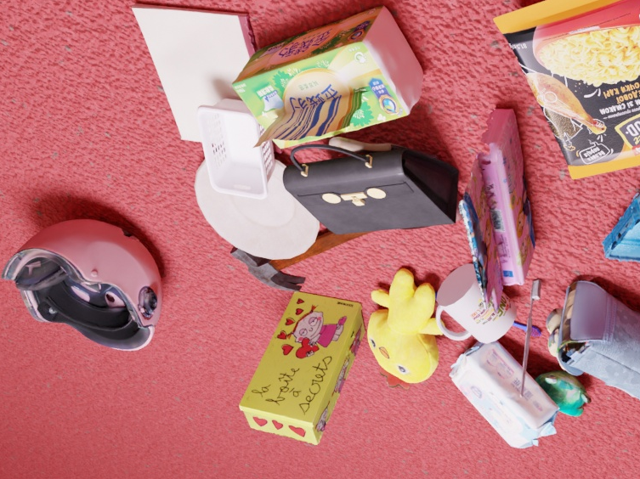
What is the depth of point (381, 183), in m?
0.892
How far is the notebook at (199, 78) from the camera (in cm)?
98.5
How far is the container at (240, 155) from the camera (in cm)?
99.5
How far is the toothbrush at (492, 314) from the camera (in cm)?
116.2
